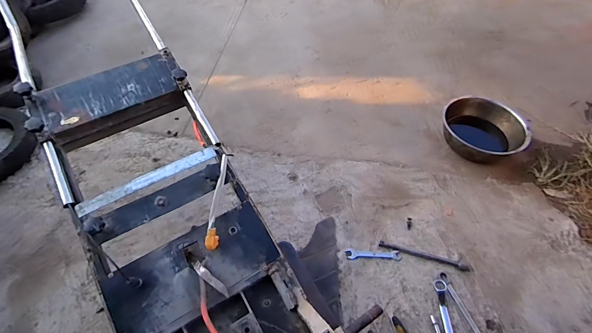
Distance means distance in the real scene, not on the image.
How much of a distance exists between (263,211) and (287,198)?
8.3 cm

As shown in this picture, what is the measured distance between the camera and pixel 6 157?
105.9cm

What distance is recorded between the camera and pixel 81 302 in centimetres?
83.5

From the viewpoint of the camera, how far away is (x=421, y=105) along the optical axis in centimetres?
131.5

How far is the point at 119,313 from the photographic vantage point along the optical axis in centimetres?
67.1

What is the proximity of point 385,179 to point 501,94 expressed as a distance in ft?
2.387

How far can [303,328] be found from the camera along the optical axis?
0.697 meters

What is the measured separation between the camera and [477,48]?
1583mm

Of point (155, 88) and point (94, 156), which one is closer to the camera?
point (155, 88)

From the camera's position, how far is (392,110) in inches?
52.38

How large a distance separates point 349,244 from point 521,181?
0.640m

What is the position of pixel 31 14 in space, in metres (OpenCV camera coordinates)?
(-1.275, -0.732, 1.574)

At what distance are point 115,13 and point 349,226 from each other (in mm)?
1808

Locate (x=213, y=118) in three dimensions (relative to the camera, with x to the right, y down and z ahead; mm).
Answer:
(-319, -186, 1260)

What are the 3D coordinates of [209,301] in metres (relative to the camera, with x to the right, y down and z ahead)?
(-0.182, 0.282, 0.682)

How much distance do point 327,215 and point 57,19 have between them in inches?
68.52

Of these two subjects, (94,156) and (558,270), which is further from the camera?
(94,156)

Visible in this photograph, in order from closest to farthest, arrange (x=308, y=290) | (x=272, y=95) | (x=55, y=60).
(x=308, y=290) → (x=272, y=95) → (x=55, y=60)

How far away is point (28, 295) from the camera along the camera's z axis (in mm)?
838

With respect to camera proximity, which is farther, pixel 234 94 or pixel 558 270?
pixel 234 94

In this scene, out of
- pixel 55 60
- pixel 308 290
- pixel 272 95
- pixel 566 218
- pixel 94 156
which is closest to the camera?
pixel 308 290

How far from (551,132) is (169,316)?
1431 mm

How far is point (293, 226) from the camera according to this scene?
96.8 centimetres
